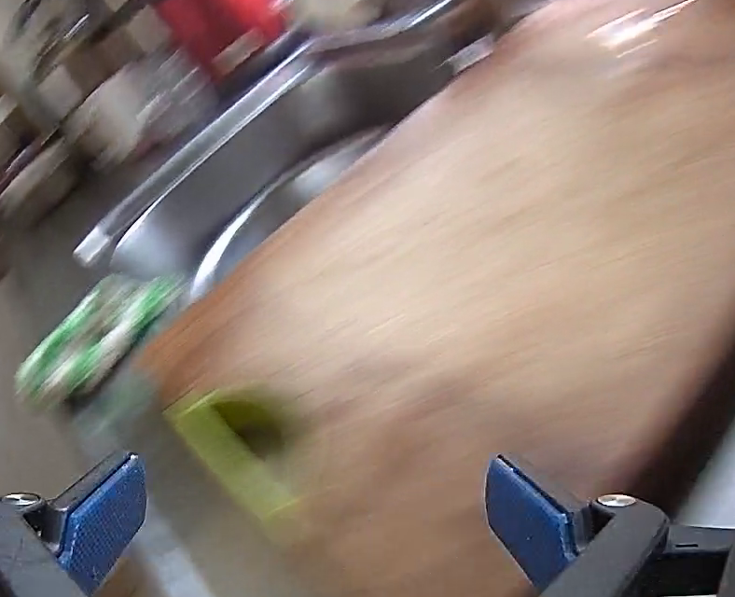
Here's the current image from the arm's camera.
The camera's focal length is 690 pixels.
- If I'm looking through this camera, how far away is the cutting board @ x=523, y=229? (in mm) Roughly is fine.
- 254 mm
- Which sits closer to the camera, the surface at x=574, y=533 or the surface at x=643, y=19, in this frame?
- the surface at x=574, y=533
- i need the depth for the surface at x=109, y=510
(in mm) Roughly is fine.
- 106 mm
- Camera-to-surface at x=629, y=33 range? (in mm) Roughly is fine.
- 336 mm
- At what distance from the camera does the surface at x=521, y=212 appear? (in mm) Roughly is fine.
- 264 mm
